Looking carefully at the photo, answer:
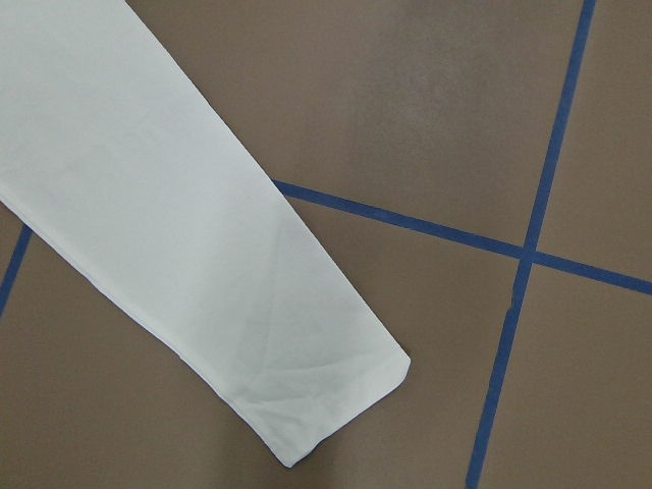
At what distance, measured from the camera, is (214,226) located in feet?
1.258

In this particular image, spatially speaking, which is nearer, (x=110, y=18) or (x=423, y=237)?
(x=423, y=237)

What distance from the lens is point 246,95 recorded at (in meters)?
0.399

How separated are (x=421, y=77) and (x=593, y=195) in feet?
0.549

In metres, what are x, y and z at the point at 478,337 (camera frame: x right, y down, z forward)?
(0.117, 0.073, 0.364)

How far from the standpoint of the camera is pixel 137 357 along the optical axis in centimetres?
37.3

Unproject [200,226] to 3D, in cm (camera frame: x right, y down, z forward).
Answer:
(-10.4, -1.3, 38.4)

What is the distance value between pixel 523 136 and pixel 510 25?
0.097 m

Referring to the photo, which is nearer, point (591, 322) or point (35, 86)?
point (591, 322)

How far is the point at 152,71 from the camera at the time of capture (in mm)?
403

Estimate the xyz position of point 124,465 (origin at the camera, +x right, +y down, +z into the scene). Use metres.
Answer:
(-0.156, 0.171, 0.362)

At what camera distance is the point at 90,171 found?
395mm

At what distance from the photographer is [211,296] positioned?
376mm

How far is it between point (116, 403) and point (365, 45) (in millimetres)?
355

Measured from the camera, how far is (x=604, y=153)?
37.8 cm

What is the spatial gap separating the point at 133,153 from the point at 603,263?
0.389 m

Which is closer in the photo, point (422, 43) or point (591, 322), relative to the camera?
point (591, 322)

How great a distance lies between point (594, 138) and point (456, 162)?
0.368 feet

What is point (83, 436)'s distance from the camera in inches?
14.40

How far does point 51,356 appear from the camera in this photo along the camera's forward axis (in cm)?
37.6

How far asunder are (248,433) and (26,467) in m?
0.176
